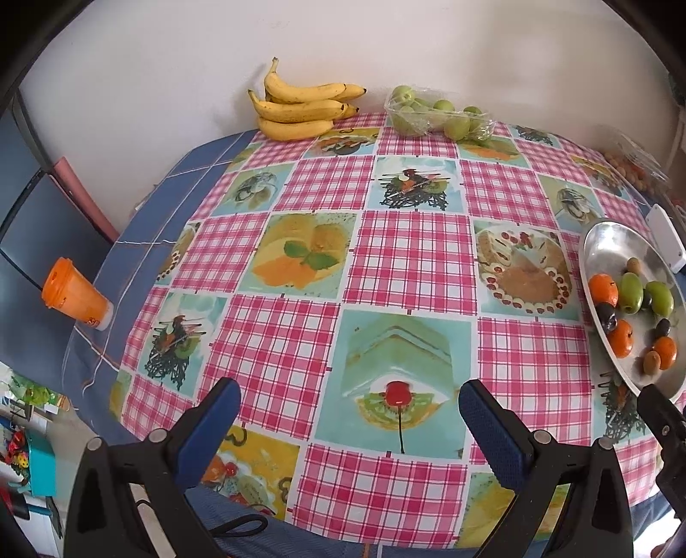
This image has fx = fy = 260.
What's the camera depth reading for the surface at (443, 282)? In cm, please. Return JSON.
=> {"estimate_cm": 23.4}
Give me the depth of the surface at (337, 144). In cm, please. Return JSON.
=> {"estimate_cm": 38.7}
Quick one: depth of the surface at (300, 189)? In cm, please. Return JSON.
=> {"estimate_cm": 34.5}
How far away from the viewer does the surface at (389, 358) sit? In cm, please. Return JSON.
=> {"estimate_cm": 20.9}
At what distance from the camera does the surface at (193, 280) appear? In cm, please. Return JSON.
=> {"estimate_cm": 29.7}
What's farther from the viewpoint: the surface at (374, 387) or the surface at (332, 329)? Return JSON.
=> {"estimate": "surface at (332, 329)"}
